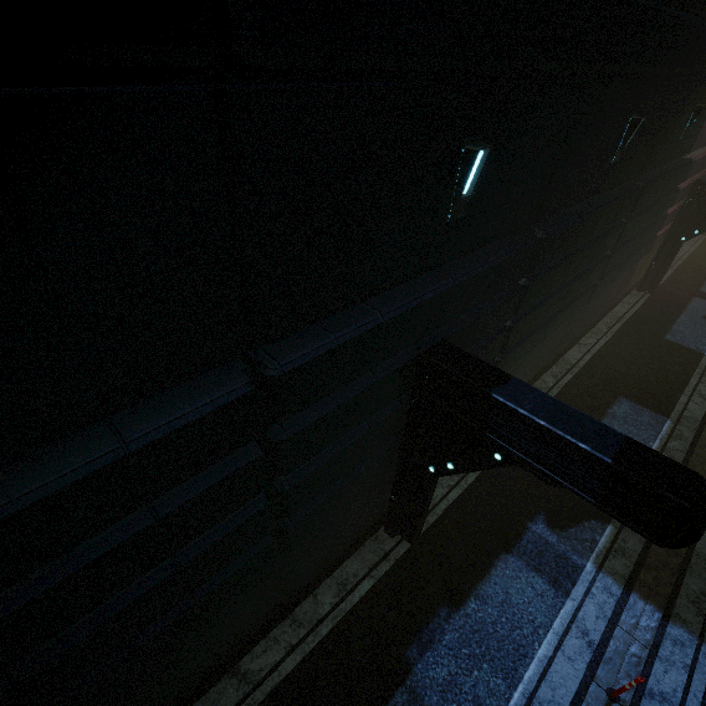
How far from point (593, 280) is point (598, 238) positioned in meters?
2.07

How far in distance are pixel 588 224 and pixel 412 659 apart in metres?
9.39

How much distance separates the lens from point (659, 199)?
13529mm

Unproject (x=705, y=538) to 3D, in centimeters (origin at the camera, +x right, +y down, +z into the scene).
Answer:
(801, 426, 922)

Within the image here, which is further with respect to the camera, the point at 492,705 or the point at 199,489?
the point at 492,705

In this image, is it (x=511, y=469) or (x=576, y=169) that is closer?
(x=576, y=169)

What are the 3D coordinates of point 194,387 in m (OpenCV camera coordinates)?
(-1.44, 0.32, 3.54)

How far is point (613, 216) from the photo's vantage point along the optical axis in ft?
33.3

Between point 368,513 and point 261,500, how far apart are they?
4.10 m

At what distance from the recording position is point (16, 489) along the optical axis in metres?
2.61

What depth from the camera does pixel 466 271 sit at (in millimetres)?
5923

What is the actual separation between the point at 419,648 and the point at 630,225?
1241 cm

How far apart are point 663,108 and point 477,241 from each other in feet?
24.3

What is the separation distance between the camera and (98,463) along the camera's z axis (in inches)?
114

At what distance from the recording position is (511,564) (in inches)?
330

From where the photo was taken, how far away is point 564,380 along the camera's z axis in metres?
13.6

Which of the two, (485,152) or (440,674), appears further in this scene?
(440,674)

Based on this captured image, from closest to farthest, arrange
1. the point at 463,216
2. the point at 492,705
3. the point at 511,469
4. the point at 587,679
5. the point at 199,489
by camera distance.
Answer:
the point at 199,489 < the point at 463,216 < the point at 492,705 < the point at 587,679 < the point at 511,469

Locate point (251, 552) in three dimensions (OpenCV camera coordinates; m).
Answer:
(-1.36, 2.68, 5.18)

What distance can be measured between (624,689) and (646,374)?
10.7 m

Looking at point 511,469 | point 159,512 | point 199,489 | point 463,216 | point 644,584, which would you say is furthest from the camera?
point 511,469

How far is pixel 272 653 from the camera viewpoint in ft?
22.3

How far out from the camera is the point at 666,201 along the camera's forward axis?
14350 millimetres
